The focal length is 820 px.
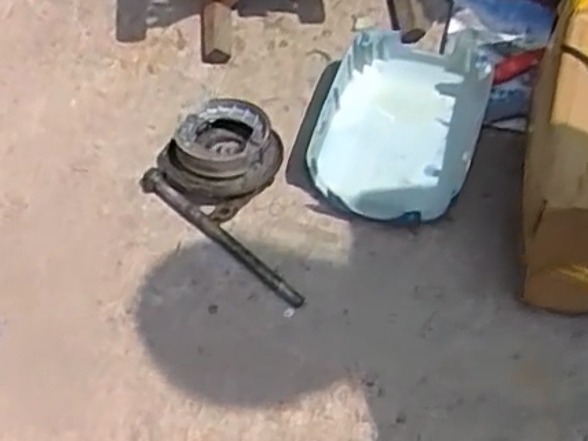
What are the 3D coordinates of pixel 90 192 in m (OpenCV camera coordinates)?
(-0.233, -0.032, 0.947)

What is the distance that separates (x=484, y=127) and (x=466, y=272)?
0.683ft

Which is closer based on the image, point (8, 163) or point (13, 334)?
point (13, 334)

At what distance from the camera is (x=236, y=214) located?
0.919 m

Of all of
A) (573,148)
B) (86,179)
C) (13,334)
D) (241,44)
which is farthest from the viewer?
(241,44)

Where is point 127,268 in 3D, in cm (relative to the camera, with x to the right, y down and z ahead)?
(-17.8, 5.1, 88.5)

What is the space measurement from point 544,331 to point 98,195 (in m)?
0.514

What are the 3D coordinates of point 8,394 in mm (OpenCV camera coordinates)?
(-285, 174, 831)

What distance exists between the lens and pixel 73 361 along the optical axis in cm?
83.6

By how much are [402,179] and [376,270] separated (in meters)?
0.123

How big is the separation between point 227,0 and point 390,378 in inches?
21.67

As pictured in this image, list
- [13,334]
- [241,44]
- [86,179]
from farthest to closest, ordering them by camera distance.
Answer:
[241,44] → [86,179] → [13,334]

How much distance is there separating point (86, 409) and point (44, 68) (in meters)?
0.491

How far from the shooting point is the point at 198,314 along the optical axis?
2.812 feet

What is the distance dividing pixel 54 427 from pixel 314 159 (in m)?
0.387

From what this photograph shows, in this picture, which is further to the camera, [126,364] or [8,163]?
[8,163]

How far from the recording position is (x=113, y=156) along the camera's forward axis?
3.169 ft

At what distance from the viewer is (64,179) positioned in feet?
3.128

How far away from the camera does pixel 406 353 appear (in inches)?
32.02

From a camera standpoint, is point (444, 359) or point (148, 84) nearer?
point (444, 359)

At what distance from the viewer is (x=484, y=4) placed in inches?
43.24

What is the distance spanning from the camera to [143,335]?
2.800 ft

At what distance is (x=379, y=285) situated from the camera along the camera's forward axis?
88.1 centimetres
